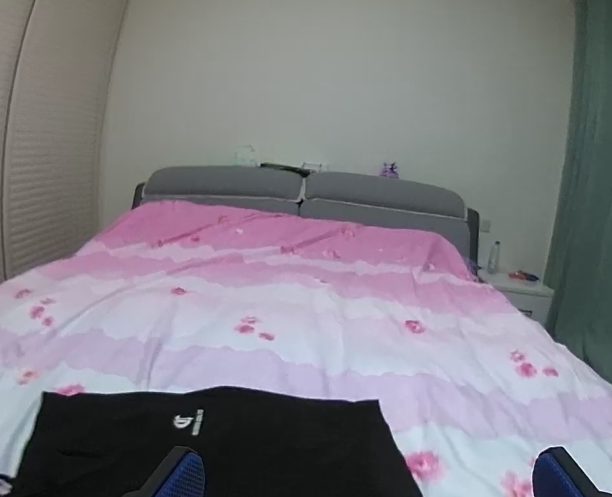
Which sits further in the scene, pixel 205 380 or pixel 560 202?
pixel 560 202

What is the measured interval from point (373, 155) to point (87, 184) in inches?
70.29

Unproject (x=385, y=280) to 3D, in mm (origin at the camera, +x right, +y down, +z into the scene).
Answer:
(244, 98, 1206)

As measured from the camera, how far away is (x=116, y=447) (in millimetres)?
433

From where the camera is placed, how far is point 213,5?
2.200 meters

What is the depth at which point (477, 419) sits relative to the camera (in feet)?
1.813

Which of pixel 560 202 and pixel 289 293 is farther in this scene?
pixel 560 202

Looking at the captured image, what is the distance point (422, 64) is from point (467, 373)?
6.753ft

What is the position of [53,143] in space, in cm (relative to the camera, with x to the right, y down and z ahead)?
(-140.0, -64.5, 184.1)

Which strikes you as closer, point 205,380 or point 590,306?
point 205,380

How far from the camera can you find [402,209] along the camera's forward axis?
205.0 centimetres

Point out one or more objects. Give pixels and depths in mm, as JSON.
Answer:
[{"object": "white nightstand", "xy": [524, 293], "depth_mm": 2091}]

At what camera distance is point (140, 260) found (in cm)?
127.5

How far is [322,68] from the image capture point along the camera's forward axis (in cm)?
223.8

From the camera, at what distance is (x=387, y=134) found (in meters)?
2.266

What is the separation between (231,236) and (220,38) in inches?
58.27

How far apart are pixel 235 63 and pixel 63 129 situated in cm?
107.5

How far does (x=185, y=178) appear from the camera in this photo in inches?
83.76
